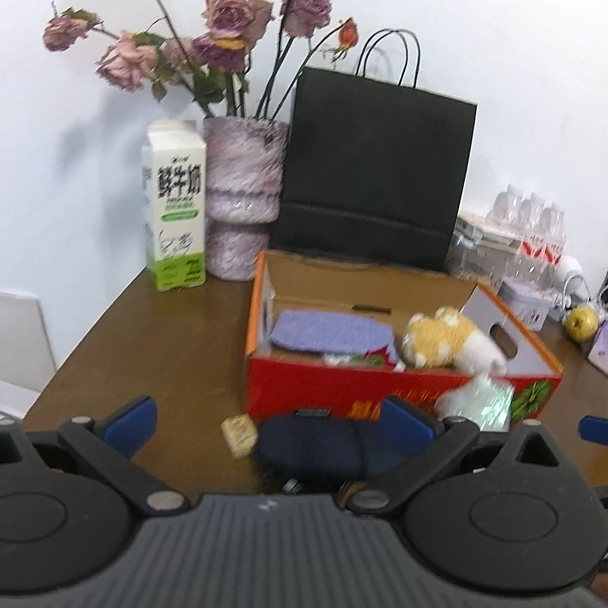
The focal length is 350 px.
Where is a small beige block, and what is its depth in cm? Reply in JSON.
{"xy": [241, 428], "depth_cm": 26.8}
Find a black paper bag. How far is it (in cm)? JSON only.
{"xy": [371, 179], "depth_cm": 44.3}
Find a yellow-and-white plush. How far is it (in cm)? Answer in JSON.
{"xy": [446, 338], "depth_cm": 35.2}
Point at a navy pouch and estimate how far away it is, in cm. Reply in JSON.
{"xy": [309, 443], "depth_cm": 23.0}
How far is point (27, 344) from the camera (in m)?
0.779
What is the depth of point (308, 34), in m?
0.308
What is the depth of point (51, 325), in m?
0.752
